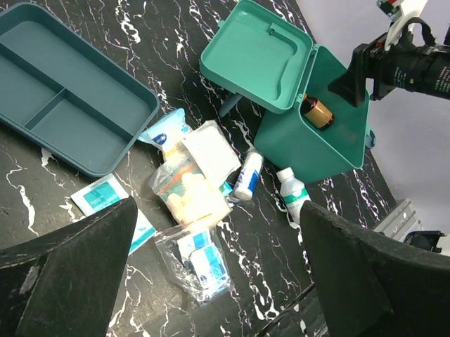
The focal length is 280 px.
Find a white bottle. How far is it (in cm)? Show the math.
Location: (292, 191)
Opposite edges: (284, 200), (306, 189)
Span in the image = √((306 − 284)² + (200 − 189)²) = 25 px
Real span ≈ 4.3 cm
Distance from the camera = focal length × real span ÷ span in the image = 280 × 4.3 ÷ 25 = 48.2 cm
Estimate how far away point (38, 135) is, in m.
0.33
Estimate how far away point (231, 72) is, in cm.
42.5
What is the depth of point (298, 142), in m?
0.45
